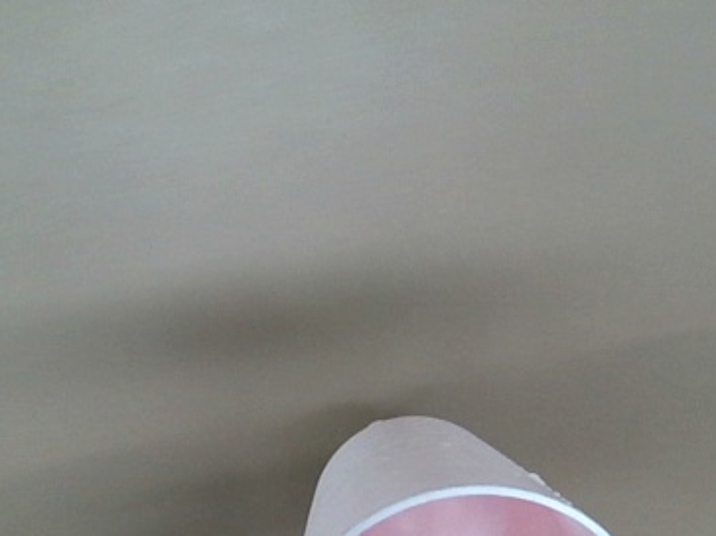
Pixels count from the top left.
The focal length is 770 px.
measured distance the surface at <679, 517> to the surface at <399, 44> (m):
0.221
the surface at <391, 142> ↔ the surface at <462, 371> distance (m):
0.090
camera depth of the surface at <391, 142> (m):
0.281
